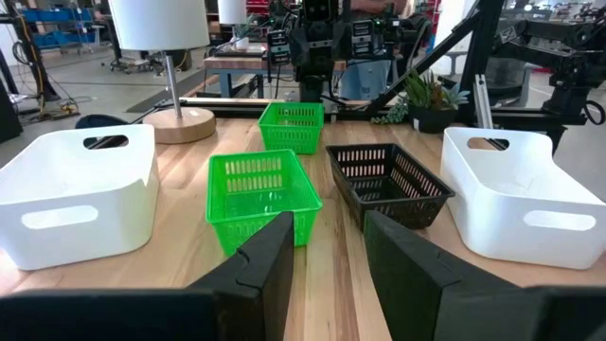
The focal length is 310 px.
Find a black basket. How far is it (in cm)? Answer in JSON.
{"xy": [385, 184], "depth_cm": 46.8}
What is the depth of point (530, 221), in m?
0.309
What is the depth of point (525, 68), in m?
1.861
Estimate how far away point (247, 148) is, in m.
0.603
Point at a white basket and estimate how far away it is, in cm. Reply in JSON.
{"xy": [89, 224], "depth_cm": 29.8}
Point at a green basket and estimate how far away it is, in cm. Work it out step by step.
Position in the image: (295, 127)
Edges: (259, 126), (321, 129)
Span in pixels = √((321 − 259)² + (129 − 126)²) = 62 px
Physical span ≈ 10.8 cm
Distance = focal length × physical span ÷ span in pixels = 310 × 10.8 ÷ 62 = 54.0 cm
